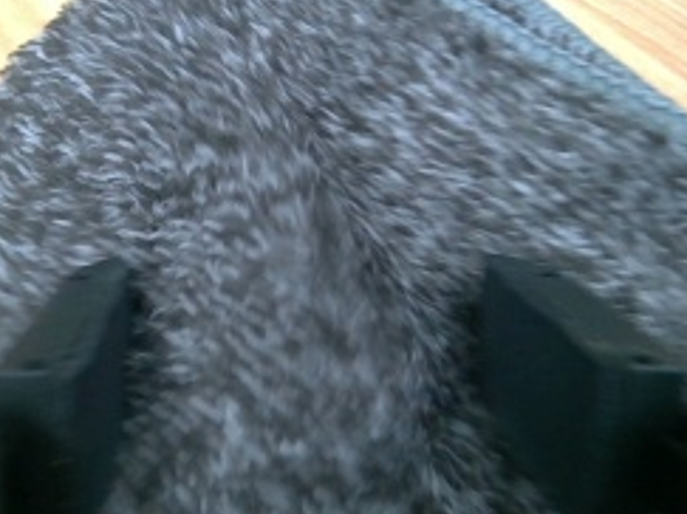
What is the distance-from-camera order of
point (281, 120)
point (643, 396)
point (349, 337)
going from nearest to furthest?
1. point (643, 396)
2. point (349, 337)
3. point (281, 120)

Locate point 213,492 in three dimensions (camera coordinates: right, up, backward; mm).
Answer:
(-19, -34, -86)

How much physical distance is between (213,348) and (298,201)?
3.3 centimetres

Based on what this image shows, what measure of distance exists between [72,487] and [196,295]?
4.1cm

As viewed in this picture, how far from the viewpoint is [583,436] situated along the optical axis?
7.8 centimetres

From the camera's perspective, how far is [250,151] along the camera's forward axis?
119 millimetres

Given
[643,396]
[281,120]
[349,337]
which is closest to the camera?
[643,396]

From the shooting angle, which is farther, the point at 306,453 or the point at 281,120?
the point at 281,120

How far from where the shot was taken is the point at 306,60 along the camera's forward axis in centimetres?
13.5

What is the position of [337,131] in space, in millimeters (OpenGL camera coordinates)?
(-2, 25, -124)

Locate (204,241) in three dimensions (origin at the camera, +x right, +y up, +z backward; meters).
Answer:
(-0.025, 0.003, -0.109)

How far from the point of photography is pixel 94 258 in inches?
4.11

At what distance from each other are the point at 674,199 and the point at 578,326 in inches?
2.10

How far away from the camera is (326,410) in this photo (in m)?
0.09

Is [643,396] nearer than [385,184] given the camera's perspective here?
Yes

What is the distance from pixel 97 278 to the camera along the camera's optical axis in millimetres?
92

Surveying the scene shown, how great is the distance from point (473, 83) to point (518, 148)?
0.058ft

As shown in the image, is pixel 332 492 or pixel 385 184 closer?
pixel 332 492

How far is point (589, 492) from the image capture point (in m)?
0.08

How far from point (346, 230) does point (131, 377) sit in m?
0.04

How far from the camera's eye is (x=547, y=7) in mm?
142

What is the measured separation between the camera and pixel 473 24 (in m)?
0.14

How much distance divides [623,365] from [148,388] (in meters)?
0.06
